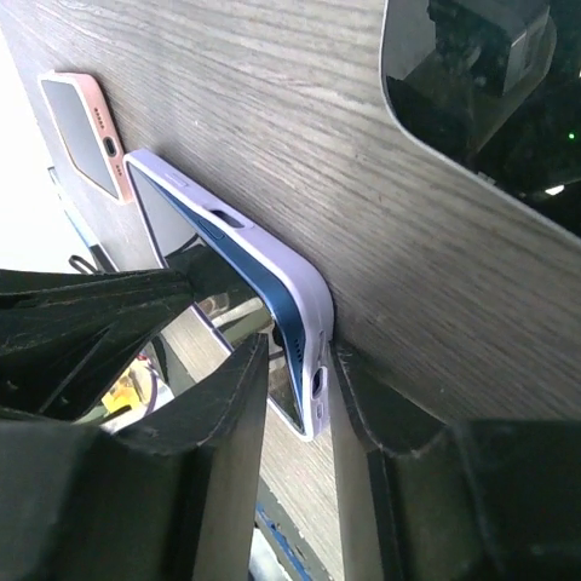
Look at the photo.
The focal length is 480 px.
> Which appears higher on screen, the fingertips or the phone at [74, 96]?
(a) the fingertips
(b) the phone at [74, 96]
(b)
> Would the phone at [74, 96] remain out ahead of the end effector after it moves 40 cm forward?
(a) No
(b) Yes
(a)
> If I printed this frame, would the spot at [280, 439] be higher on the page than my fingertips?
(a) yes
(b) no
(b)
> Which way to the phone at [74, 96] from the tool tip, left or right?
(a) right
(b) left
(b)
